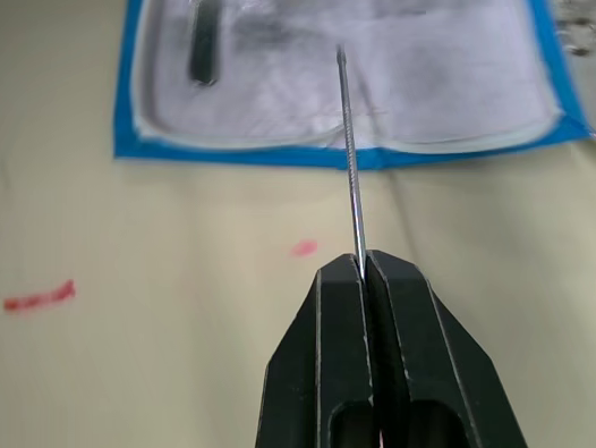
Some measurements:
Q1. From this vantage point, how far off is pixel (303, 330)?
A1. 6.9 centimeters

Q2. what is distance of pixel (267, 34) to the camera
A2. 18.6 centimeters

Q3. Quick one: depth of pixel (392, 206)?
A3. 17.4 centimeters

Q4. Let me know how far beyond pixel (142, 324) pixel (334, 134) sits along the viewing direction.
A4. 2.8 centimeters

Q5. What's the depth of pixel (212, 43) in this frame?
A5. 17.9 centimeters

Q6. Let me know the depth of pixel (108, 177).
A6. 16.0 centimeters

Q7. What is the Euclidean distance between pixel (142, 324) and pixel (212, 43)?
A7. 11.1 centimeters

